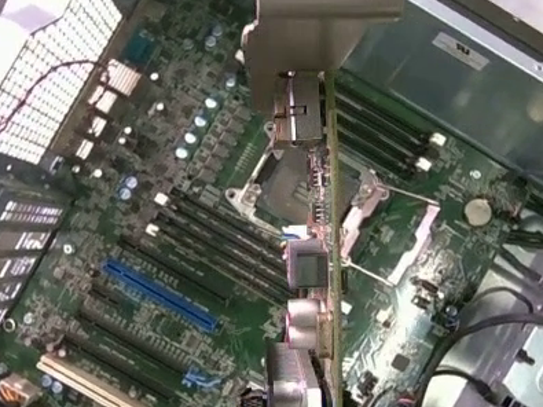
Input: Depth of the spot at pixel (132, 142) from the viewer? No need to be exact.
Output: 394 mm.
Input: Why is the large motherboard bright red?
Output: The large motherboard is green, not red.
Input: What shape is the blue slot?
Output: The blue slot is a long, thin rectangle.
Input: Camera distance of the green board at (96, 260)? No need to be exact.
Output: 389 mm.
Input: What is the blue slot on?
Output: On the green motherboard
